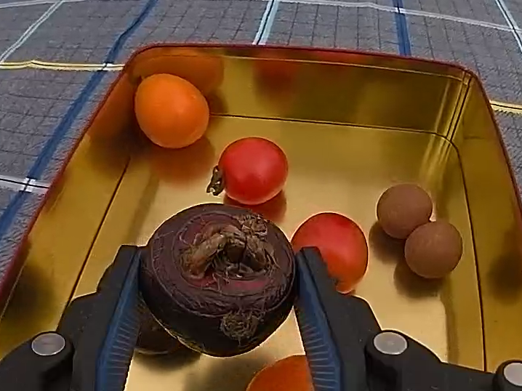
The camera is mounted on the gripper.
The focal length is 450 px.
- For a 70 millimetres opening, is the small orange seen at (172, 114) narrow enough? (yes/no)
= Yes.
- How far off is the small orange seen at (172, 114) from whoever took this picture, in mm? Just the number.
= 220
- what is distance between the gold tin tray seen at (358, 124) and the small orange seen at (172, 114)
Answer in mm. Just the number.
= 101
